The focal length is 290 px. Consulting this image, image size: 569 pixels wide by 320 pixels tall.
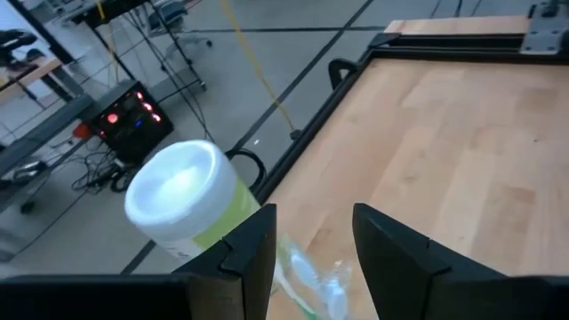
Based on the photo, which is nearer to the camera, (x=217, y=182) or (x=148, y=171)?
(x=217, y=182)

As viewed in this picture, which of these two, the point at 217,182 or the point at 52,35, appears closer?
the point at 217,182

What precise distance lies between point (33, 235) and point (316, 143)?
260.0cm

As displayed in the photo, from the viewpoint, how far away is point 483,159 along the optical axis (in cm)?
41.9

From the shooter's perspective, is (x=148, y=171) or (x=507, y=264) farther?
(x=507, y=264)

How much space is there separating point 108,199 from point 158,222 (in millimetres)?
2267

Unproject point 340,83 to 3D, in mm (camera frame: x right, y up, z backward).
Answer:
(125, 188, -678)

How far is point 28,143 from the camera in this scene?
1974 millimetres

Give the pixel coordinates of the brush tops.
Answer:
[310, 280]

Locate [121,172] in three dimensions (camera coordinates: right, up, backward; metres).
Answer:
(-1.312, -0.072, -2.270)

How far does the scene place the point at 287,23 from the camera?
3.213 m

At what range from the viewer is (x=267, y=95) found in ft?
7.780

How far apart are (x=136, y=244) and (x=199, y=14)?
392.0 centimetres

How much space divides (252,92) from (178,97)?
0.883m

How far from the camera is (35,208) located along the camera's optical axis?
2.386 meters

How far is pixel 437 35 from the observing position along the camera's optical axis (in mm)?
625

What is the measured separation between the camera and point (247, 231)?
3.16 inches

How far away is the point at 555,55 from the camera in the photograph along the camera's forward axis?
482mm
